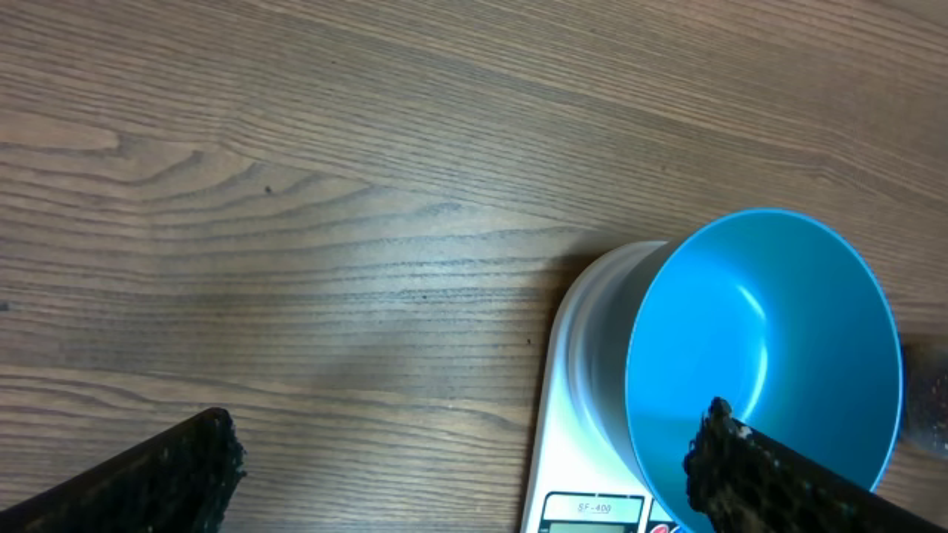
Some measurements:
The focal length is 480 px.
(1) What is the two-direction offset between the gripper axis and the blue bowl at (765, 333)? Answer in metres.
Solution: 0.180 right, 0.096 down
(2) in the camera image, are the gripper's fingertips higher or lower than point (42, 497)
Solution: higher
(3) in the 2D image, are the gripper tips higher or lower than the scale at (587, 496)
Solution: higher
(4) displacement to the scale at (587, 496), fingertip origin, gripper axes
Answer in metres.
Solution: 0.067 right, 0.178 down, 0.127 forward
